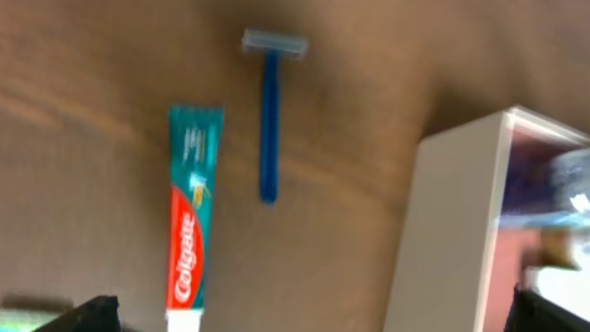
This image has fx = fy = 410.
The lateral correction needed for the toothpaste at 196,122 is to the left.
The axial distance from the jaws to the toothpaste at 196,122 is 17 cm.
